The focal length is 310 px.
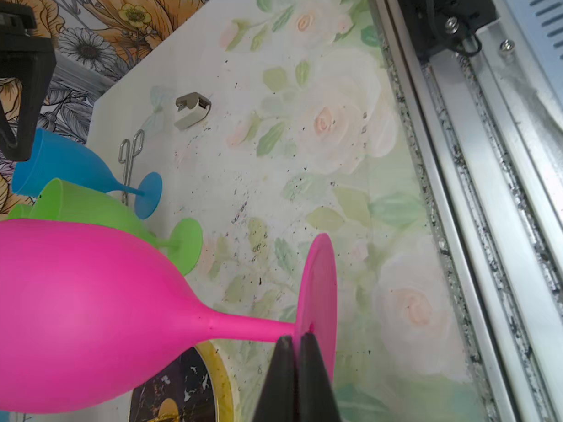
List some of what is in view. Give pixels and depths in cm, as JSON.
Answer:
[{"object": "metal rail", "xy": [535, 248], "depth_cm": 21.1}]

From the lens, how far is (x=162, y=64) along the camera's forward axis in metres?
0.61

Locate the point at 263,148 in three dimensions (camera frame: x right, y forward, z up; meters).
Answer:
(-0.023, 0.390, 0.076)

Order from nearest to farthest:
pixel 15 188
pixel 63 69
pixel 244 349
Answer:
pixel 244 349 < pixel 15 188 < pixel 63 69

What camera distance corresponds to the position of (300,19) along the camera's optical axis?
0.40 metres

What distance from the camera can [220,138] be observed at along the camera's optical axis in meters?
0.45

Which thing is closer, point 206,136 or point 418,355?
point 418,355

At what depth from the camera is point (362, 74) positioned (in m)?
0.32

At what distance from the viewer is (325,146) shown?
33.4 cm

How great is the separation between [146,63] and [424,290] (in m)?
0.68

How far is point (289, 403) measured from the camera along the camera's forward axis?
0.237 feet

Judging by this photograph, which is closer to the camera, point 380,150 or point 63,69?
point 380,150

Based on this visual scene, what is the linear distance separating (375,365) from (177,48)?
59.7cm

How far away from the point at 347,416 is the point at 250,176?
25.4 cm

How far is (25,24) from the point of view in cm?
20.9

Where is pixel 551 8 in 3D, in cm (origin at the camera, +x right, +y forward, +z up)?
(21.9, 22.5, 15.3)

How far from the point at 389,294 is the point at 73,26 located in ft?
2.71

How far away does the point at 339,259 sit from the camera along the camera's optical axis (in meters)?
0.30
